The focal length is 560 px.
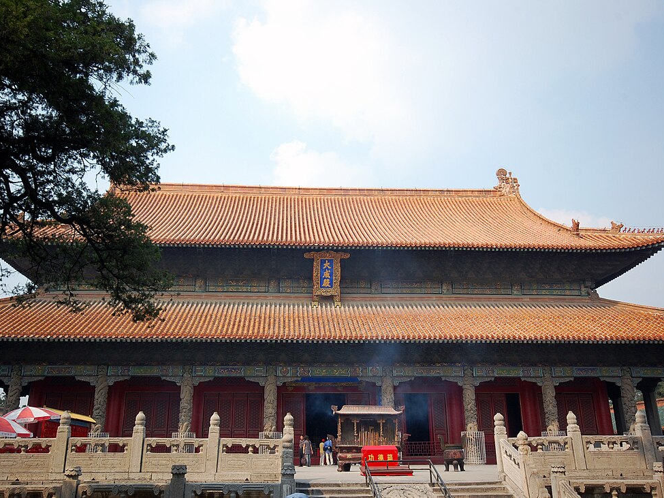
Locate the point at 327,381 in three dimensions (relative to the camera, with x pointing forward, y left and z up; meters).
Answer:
(18.64, 0.16, -4.41)

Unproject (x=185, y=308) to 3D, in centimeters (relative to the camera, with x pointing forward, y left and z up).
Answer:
(1936, 508, -208)

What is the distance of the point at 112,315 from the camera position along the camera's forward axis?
18347mm

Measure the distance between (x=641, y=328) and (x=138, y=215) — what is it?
61.5ft

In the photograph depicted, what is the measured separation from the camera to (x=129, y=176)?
10125mm

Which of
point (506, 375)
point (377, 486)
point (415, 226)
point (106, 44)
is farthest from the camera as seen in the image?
point (415, 226)

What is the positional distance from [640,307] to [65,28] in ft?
66.3

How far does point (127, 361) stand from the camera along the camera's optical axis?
18.1m

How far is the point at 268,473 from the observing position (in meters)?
12.5

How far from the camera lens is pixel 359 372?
18.7 m

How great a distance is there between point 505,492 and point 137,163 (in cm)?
1053

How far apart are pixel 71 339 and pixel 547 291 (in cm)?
1658

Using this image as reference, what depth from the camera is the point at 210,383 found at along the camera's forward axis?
63.2 ft

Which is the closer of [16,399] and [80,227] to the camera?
[80,227]

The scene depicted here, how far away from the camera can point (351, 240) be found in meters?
20.4

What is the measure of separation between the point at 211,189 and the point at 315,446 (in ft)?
41.9

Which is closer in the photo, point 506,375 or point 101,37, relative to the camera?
point 101,37

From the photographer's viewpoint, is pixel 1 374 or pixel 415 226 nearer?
pixel 1 374

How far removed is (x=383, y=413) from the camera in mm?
15393

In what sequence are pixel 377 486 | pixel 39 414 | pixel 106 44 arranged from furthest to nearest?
pixel 39 414
pixel 377 486
pixel 106 44

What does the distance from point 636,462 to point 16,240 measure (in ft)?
47.6

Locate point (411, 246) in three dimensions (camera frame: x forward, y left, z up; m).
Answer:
(19.60, -2.76, 0.07)

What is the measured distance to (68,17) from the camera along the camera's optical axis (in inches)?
329
